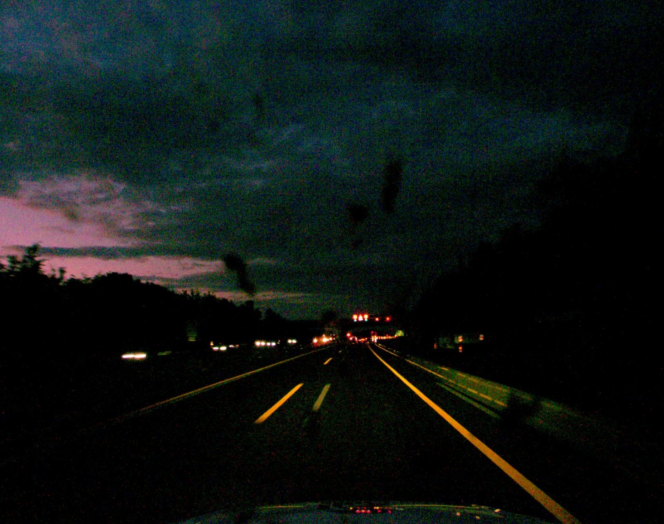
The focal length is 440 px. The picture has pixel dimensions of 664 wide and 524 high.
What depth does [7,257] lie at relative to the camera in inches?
2436

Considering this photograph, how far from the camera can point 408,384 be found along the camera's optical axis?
13137 millimetres

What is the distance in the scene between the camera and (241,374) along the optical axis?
17.9 m

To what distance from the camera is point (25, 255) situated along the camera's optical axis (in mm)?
64740

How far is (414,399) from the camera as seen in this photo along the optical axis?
1011 centimetres

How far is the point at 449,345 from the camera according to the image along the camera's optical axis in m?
35.9

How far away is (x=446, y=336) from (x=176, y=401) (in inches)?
1140

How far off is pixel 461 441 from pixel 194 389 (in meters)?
9.14

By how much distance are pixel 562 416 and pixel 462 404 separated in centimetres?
358

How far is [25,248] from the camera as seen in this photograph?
215 ft

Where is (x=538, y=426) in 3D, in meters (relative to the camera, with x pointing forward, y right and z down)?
(6.30, 3.19, 2.49)

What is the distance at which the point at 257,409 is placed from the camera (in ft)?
29.5

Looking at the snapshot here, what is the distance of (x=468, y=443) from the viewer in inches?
236

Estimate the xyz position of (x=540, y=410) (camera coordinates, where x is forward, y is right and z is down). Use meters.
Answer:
(6.40, 3.26, 2.27)

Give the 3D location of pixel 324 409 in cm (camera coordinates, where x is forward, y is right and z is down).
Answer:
(893, -13, 310)
